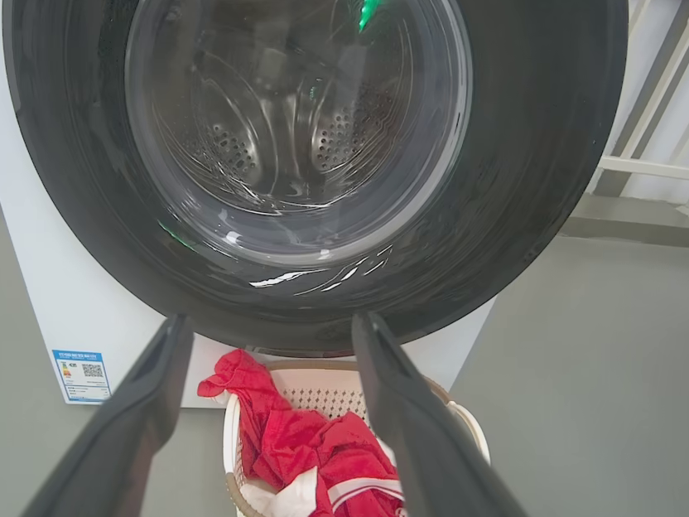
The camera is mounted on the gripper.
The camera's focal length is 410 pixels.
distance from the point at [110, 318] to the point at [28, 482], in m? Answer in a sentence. I'd say 0.264 m.
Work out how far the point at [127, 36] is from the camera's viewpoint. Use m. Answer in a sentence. It's about 0.349 m away.
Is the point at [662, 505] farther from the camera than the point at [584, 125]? Yes.
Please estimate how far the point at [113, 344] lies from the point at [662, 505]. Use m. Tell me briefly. Just about 0.866 m.
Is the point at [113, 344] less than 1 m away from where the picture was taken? Yes.
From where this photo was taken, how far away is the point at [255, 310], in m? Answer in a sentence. It's about 0.473 m away.
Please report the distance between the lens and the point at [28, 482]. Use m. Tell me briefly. 0.465 m.
